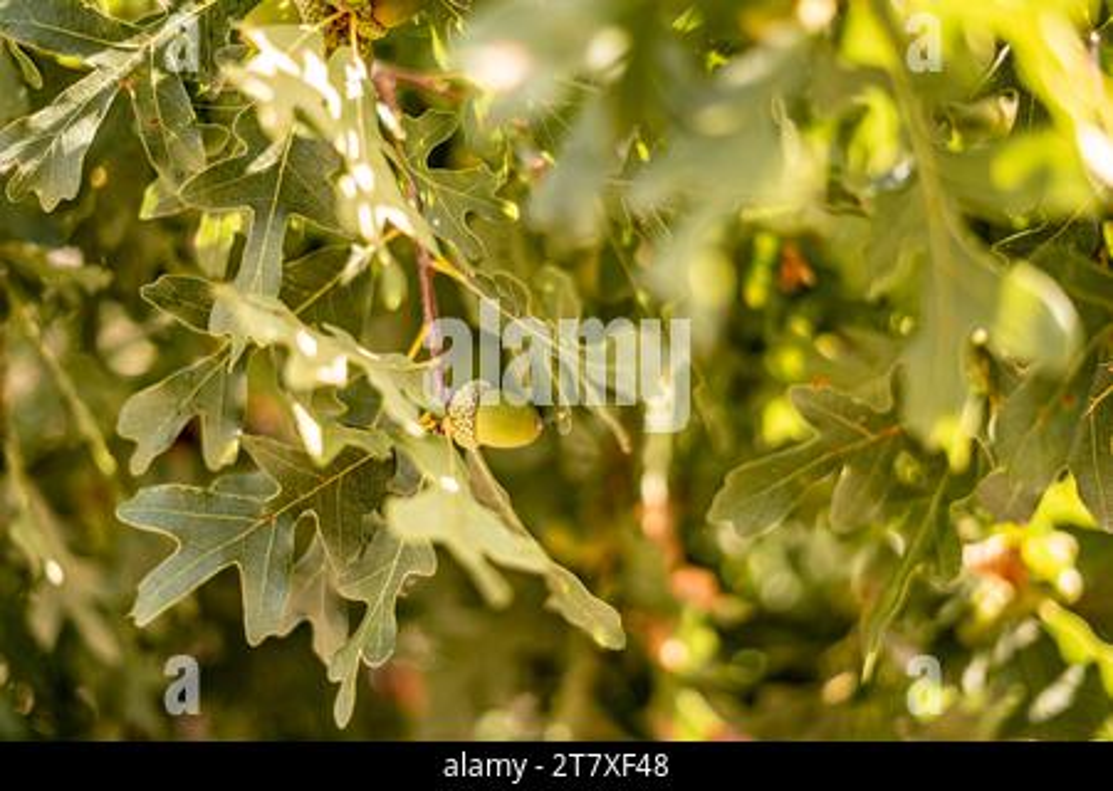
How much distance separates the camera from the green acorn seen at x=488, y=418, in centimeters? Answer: 70.3 cm.
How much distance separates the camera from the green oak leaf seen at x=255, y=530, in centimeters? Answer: 71.1 cm.
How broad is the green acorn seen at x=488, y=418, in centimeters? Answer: 1.5 cm.
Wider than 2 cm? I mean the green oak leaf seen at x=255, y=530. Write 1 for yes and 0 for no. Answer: 1
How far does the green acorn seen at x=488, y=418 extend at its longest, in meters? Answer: 0.024 m.
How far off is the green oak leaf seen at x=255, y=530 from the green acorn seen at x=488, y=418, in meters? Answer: 0.067 m.
